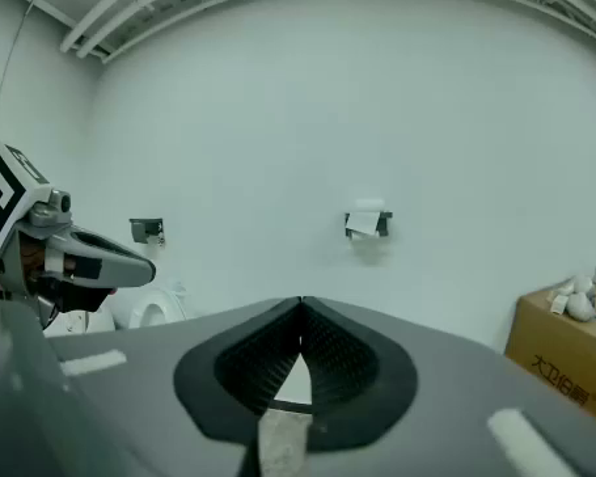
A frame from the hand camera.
How far would I have to move to get from the spot at pixel (404, 185) to the spot at pixel (224, 85) in a straight line in metres? Roughly is fine.
Answer: 1.01 m
The spot at pixel (292, 84) or the spot at pixel (177, 92), farther from camera?
Answer: It would be the spot at pixel (177, 92).
Work out how much farther the spot at pixel (303, 167) lies from the camera than the spot at pixel (134, 256) does. (in metres) Roughly is fine.
Answer: Roughly 0.65 m.
Camera distance of the spot at pixel (404, 185) in metres? Roughly is fine.
Answer: Close to 0.72 m.
distance from the spot at pixel (292, 84) to the spot at pixel (134, 256) in metres? Roughly is fine.
Answer: Approximately 0.94 m.
Depth reading at the spot at pixel (165, 54) in metres? Roughly is fine.
Answer: The spot at pixel (165, 54) sits about 0.83 m away.
